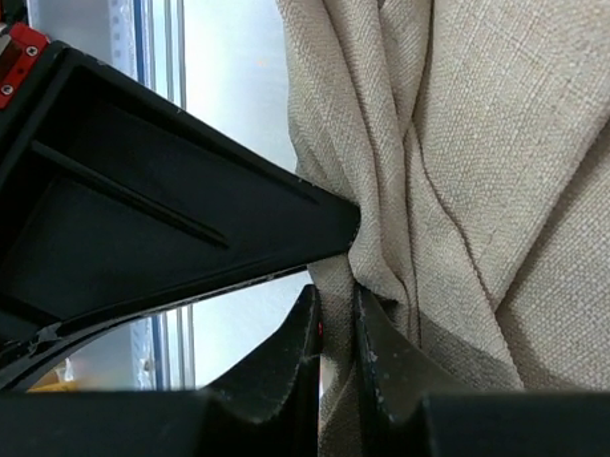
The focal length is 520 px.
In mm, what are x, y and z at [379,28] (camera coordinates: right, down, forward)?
(19, -51, 132)

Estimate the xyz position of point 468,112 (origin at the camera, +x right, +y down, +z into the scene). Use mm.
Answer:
(40, -28, 124)

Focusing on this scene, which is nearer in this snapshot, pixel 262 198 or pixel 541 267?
pixel 541 267

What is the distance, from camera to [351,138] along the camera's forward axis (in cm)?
13.1

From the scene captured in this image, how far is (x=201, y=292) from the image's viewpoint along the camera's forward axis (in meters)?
0.128

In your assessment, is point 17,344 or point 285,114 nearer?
point 17,344

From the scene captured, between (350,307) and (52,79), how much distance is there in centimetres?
9.5

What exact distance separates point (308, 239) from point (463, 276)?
40 mm

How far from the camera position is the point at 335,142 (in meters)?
0.134

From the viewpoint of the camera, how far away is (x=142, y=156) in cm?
13.1

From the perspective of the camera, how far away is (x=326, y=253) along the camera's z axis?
0.442 ft

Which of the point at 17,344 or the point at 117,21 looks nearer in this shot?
the point at 17,344

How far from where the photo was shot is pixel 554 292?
0.363 feet

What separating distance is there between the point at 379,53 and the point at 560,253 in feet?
0.215

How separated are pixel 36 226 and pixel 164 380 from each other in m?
0.255

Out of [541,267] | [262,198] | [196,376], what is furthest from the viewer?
[196,376]

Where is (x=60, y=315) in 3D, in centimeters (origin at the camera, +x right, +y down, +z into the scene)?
(-5.7, 2.0, 12.5)

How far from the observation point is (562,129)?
0.102 metres

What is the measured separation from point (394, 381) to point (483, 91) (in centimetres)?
7.3

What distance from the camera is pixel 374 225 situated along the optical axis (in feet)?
0.436

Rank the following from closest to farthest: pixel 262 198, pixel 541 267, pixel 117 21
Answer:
pixel 541 267
pixel 262 198
pixel 117 21

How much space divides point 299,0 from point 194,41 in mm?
137

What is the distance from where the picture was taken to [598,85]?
3.73 inches
